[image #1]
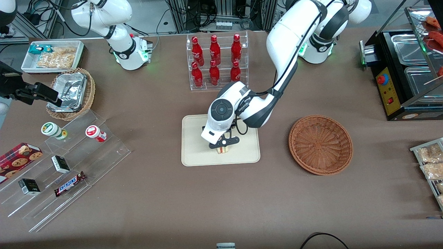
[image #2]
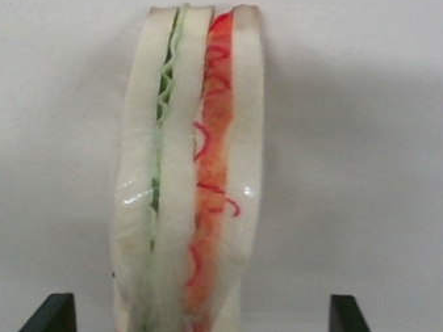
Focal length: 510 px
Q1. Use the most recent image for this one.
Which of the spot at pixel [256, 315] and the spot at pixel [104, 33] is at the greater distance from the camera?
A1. The spot at pixel [256, 315]

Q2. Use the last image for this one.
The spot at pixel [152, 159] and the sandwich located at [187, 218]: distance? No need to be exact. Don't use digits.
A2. Twenty-two millimetres

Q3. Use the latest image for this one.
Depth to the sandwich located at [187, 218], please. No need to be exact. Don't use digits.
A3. One hundred fifty-five millimetres

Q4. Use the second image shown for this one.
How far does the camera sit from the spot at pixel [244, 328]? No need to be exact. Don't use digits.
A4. Two hundred seventy-three millimetres

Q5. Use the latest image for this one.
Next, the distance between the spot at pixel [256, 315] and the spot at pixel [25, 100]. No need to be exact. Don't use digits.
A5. One hundred fifty-six millimetres

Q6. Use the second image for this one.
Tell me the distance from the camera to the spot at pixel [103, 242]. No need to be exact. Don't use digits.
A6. Two hundred fifty-two millimetres

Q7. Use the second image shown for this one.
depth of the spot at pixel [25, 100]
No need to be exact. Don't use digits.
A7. Two hundred twenty-five millimetres

